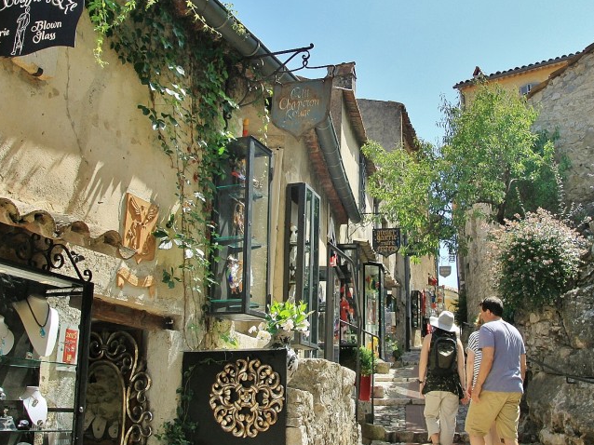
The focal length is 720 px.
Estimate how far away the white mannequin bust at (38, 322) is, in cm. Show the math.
Edge pixels: (27, 297), (53, 352)
Actual size ≈ 37.6 cm
Size in the image = sqrt((53 - 27)^2 + (352 - 297)^2) = 61 px
Distance from the camera = focal length * actual size / size in the image = 720 * 37.6 / 61 = 443.8 cm
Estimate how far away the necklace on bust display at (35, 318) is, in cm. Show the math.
Edge pixels: (29, 295), (46, 337)
Actual size ≈ 27.9 cm
Size in the image = sqrt((46 - 29)^2 + (337 - 295)^2) = 45 px
Distance from the camera = focal length * actual size / size in the image = 720 * 27.9 / 45 = 446.4 cm
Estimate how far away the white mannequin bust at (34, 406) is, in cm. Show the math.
Edge pixels: (27, 386), (43, 423)
Actual size ≈ 24.7 cm
Size in the image = sqrt((43 - 27)^2 + (423 - 386)^2) = 40 px
Distance from the camera = focal length * actual size / size in the image = 720 * 24.7 / 40 = 444.6 cm
